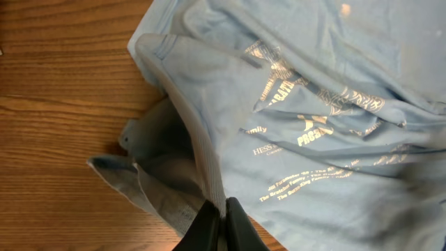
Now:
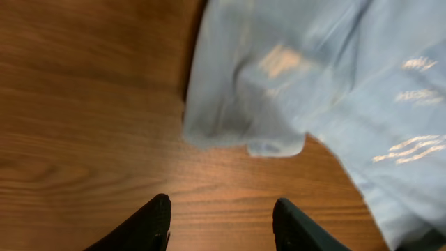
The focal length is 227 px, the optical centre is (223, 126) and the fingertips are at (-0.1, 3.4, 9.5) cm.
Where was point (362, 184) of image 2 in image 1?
[264, 223]
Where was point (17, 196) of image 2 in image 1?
out of view
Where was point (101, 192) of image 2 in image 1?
out of view
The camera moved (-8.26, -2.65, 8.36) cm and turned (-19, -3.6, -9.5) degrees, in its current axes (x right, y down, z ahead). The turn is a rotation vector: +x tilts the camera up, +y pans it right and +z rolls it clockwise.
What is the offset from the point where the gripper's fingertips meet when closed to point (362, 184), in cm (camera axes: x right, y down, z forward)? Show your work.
Match in image 1: (264, 223)
Lens distortion: small
Corrected for the turn = (264, 223) rotated by (19, 3.6, 9.5) degrees = (265, 149)
Disparity in x = 265 - 362 = -97 px
Pixels from centre = 265 - 223 = 42 px
Depth = (focal length · move right - pixels from centre · move ahead) / disparity = (227 · (-8.26) - 42 · 8.36) / (-97) = (-1875.02 - 351.12) / (-97) = -2226.14 / (-97) = 22.9 cm
Right of the camera ≈ 14.1 cm
Down from the camera ≈ 6.0 cm
From the fingertips = (right, down, depth) - fingertips = (14.1, 6.0, 22.9) - (-0.1, 3.4, 9.5) = (14.2, 2.6, 13.4) cm
Would closing now pinch that exact spot? no
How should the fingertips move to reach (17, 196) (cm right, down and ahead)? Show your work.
Match in image 1: out of view, so can't triangulate
Depth ≈ 20.3 cm
Right of the camera ≈ -18.7 cm
Down from the camera ≈ 6.4 cm
From the fingertips = (right, down, depth) - fingertips = (-18.7, 6.4, 20.3) - (-0.1, 3.4, 9.5) = (-18.6, 3.0, 10.8) cm
Would closing now pinch that exact spot? no
